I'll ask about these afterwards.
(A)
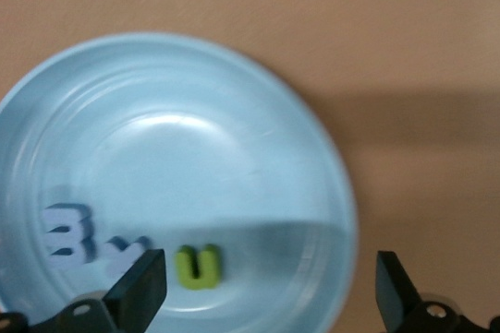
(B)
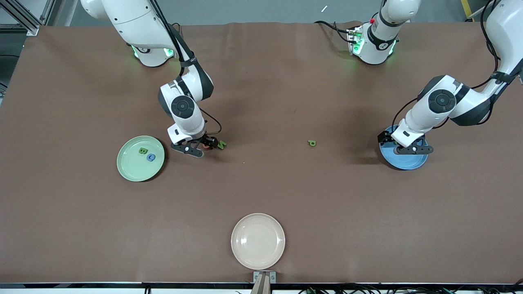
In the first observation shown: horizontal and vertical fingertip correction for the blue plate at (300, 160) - Right by 14 millimetres / up by 48 millimetres
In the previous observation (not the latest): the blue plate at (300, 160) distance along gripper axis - 27 millimetres
